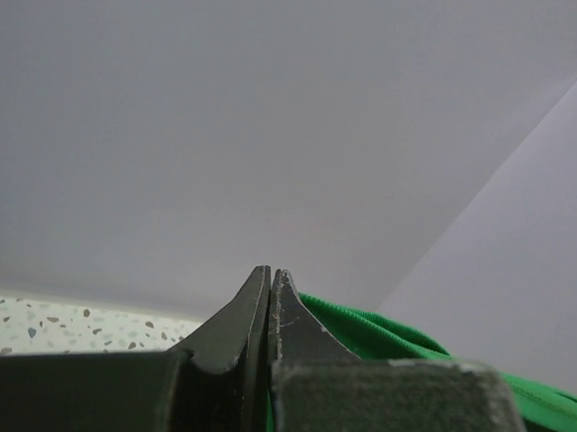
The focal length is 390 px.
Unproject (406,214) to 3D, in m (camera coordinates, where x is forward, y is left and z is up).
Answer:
(0.943, -0.288, 0.005)

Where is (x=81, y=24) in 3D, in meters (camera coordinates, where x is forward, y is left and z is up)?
(0.526, 0.284, 0.263)

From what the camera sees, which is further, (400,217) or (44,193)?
(400,217)

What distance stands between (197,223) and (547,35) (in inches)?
31.02

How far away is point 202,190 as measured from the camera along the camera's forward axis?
2.428 feet

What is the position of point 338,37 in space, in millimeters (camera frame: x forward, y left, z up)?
(633, -83, 296)

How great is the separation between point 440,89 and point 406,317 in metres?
0.62

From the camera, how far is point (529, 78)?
79.8 cm

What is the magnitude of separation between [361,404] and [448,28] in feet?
2.57

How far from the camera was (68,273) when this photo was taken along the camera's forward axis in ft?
2.52

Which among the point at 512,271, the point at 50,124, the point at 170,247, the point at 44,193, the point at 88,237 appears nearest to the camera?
the point at 50,124

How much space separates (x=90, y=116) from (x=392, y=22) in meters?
0.51

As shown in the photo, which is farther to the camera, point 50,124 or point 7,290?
point 7,290

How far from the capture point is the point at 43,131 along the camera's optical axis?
0.59m

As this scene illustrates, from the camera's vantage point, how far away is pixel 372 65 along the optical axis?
0.68 metres

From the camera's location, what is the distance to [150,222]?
2.465 feet

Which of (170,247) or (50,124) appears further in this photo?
(170,247)

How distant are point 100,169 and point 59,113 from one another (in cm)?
10.9

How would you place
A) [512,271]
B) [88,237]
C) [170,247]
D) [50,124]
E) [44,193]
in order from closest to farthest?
[50,124]
[44,193]
[88,237]
[170,247]
[512,271]

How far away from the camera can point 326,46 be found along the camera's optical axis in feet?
2.09

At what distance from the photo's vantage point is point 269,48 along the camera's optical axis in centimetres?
61.3

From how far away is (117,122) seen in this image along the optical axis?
24.38 inches

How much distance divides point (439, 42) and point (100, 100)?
1.914 feet
